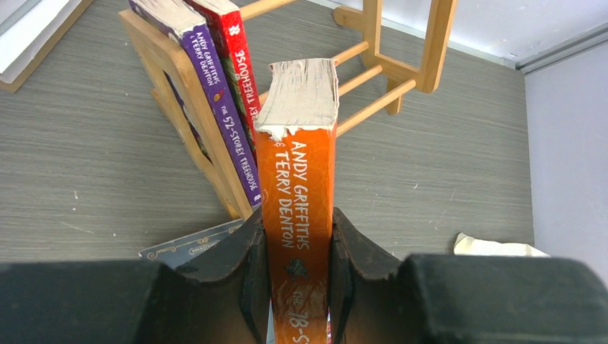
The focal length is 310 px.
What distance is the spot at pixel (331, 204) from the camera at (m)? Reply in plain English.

The distance from the camera to the spot at pixel (331, 204) is 0.10m.

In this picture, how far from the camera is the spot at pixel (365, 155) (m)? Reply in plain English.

The distance between the lens and the spot at pixel (365, 155) is 0.55m.

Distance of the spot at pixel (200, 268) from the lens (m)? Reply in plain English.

The photo places the spot at pixel (200, 268) at a depth of 0.07m.

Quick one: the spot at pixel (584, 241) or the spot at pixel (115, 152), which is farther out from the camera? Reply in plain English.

Between the spot at pixel (115, 152) and the spot at pixel (584, 241), the object deeper in the scene is the spot at pixel (584, 241).

